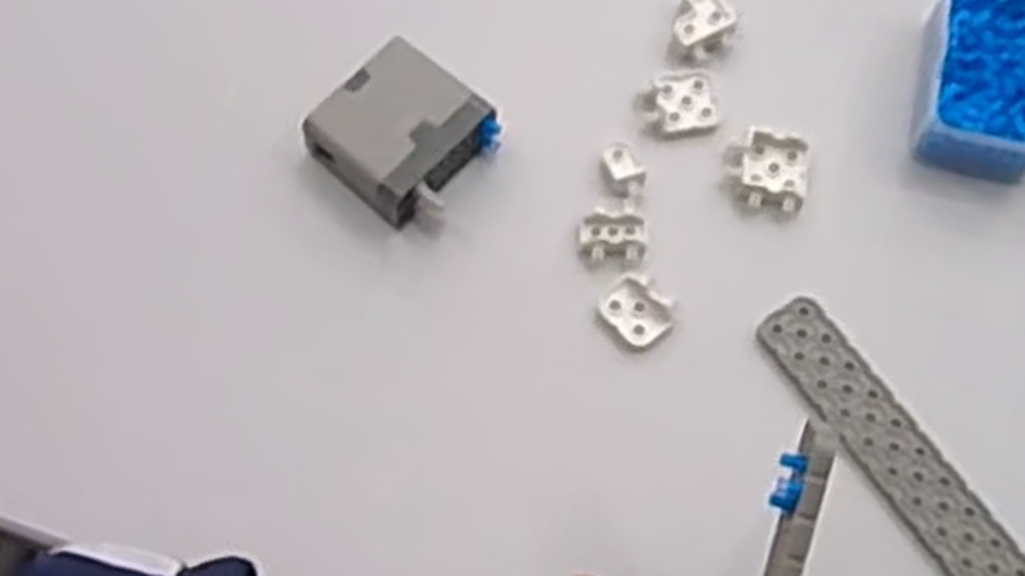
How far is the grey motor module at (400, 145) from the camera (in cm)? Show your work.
Opposite edges: (344, 187), (455, 77)
Real span ≈ 6.0 cm
Apparent span = √((455 - 344)² + (187 - 77)²) = 156 px
Focal length ≈ 1260 px
Depth = focal length × real span / apparent span = 1260 × 6.0 / 156 = 48.5 cm
